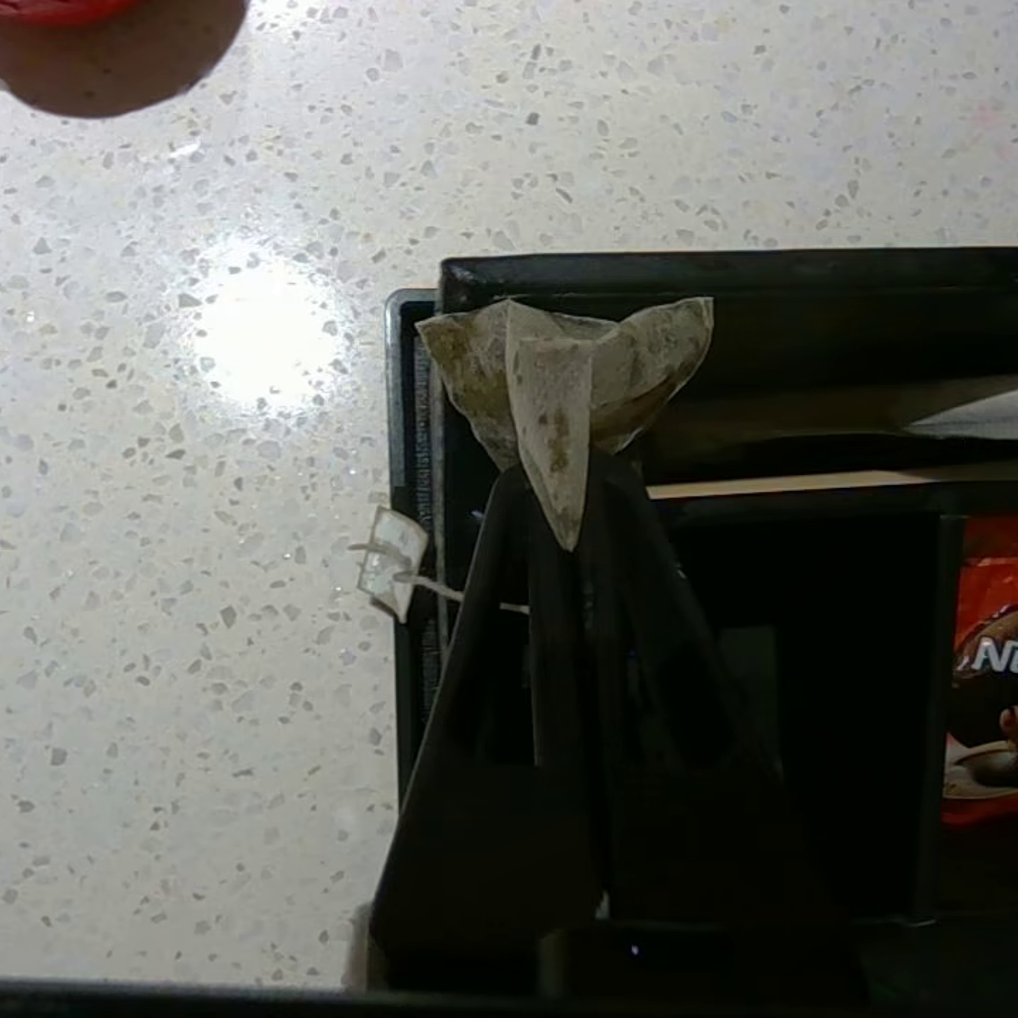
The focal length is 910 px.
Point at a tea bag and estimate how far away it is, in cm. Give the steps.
Position in the image: (567, 382)
Opposite edges: (475, 311), (644, 428)
Span in the image = √((644 − 475)² + (428 − 311)²) = 206 px
Real span ≈ 2.8 cm
Depth = focal length × real span ÷ span in the image = 910 × 2.8 ÷ 206 = 12.4 cm
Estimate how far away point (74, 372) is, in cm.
21.6
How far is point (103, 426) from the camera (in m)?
0.22
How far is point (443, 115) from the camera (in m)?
0.23
